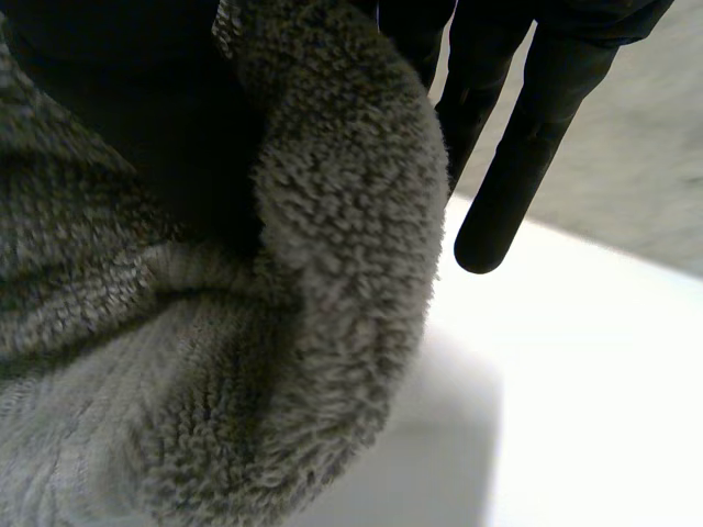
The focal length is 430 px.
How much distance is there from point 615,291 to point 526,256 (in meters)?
0.082

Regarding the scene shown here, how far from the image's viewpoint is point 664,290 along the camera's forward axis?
43.3 cm

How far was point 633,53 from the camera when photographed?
0.502 meters

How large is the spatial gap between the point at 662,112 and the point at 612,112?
0.052m

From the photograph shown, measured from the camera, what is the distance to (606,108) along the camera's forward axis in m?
0.527

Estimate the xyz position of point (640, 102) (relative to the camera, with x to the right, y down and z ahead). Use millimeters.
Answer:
(350, -188, 511)

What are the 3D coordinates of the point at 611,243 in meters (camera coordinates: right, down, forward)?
(0.346, -0.022, 0.564)

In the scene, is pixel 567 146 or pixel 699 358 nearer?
pixel 699 358

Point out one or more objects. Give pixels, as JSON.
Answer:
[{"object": "towel", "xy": [330, 273]}]

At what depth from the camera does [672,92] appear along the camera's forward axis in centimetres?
49.7

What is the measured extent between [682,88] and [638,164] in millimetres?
91

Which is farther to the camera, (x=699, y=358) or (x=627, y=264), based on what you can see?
(x=627, y=264)

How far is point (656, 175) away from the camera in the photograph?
0.524m

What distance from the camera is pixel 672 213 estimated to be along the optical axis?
1.731 feet

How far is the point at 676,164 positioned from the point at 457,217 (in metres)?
0.276

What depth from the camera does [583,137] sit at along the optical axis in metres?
0.546

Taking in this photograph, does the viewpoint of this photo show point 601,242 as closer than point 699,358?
No

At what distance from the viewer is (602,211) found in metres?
0.559
